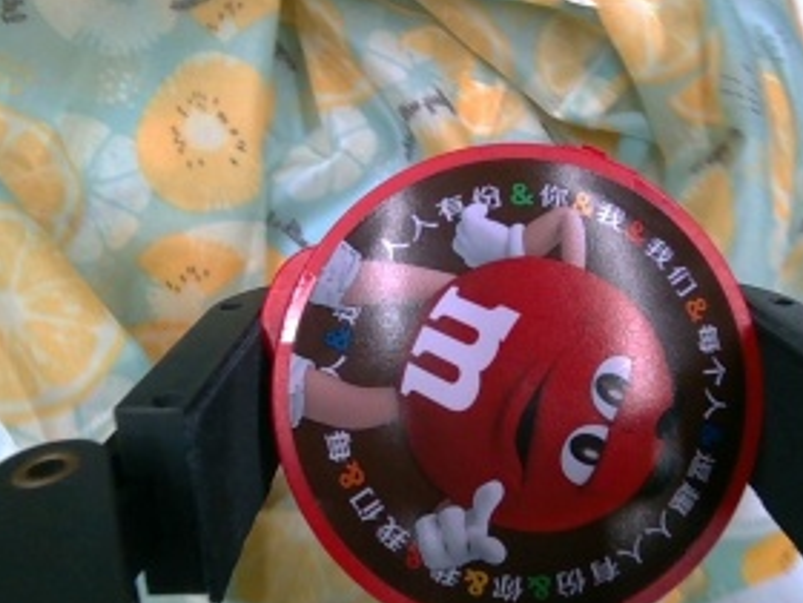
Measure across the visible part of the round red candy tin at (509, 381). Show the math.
Actual span: about 5.7 cm
Opposite edges: (273, 381), (758, 381)
Span in the image = 758 - 273 = 485 px
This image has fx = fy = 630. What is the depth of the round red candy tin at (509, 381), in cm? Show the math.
Distance from the camera = focal length * actual span / span in the image = 630 * 5.7 / 485 = 7.4 cm
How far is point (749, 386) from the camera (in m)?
0.074
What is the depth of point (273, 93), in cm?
20.4
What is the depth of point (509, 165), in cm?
7.3
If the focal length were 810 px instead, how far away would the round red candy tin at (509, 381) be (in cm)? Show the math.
Distance from the camera = focal length * actual span / span in the image = 810 * 5.7 / 485 = 9.5 cm
